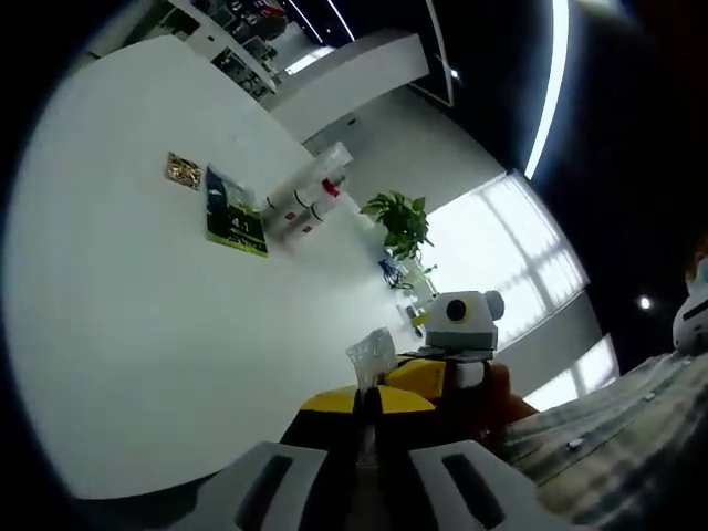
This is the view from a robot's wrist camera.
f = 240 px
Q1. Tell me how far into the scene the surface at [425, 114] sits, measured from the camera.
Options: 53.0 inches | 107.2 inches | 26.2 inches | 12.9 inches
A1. 107.2 inches

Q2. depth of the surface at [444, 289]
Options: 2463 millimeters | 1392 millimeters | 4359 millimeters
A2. 2463 millimeters

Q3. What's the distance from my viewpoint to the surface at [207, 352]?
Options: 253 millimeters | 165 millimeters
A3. 165 millimeters

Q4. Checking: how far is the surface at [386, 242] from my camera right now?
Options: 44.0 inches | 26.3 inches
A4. 44.0 inches

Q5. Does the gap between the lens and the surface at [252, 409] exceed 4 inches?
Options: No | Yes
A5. Yes

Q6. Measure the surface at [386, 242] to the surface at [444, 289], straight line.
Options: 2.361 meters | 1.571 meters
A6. 1.571 meters

